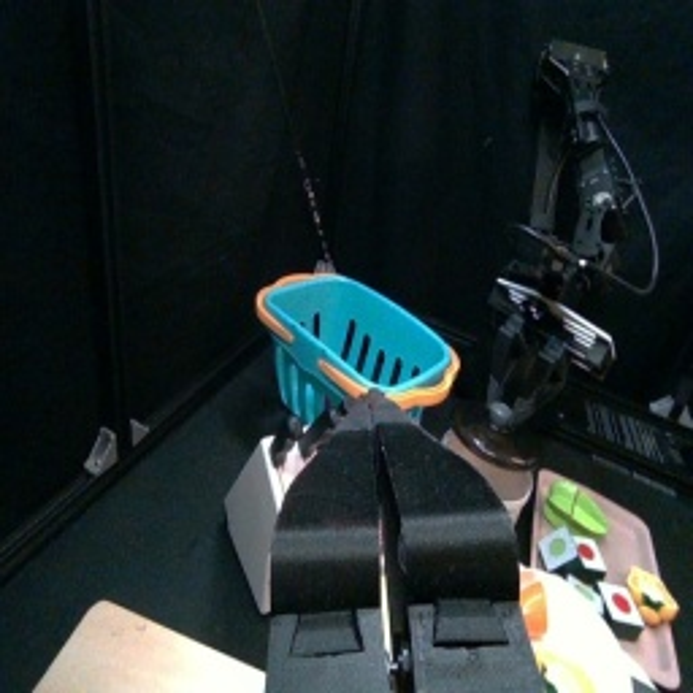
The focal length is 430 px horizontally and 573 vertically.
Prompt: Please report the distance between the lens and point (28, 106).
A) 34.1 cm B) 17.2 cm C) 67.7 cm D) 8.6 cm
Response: A)

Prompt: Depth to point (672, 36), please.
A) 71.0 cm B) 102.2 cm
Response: A)

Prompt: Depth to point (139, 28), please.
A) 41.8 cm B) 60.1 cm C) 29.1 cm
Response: A)

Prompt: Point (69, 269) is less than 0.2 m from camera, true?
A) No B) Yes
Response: A)

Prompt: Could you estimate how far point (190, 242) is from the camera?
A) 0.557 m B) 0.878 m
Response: A)

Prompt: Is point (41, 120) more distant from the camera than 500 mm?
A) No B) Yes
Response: A)

